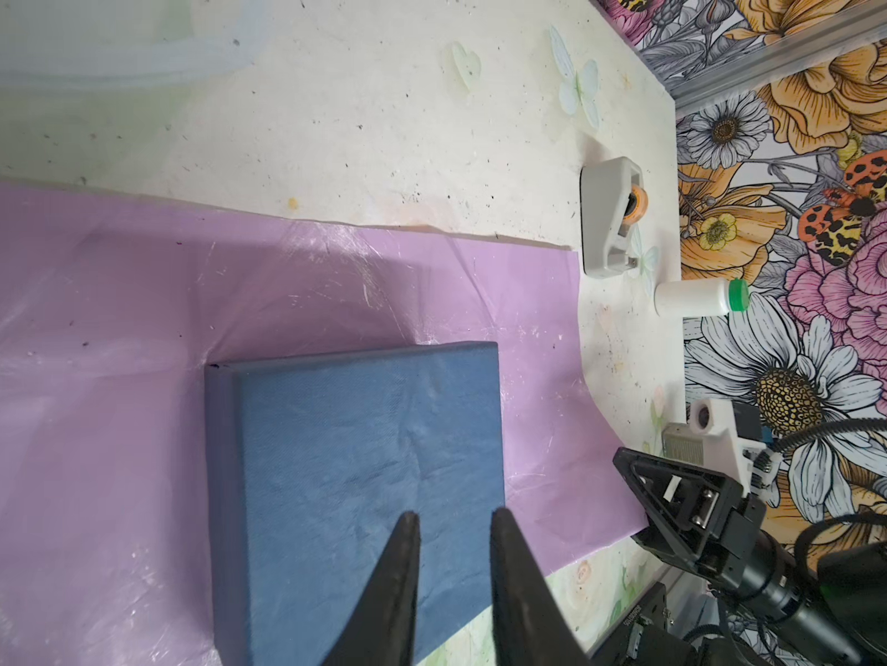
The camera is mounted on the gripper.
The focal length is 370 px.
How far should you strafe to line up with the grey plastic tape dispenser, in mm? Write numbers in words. Right: one hundred sixty-seven millimetres.
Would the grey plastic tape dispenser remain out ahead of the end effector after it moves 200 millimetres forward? Yes.
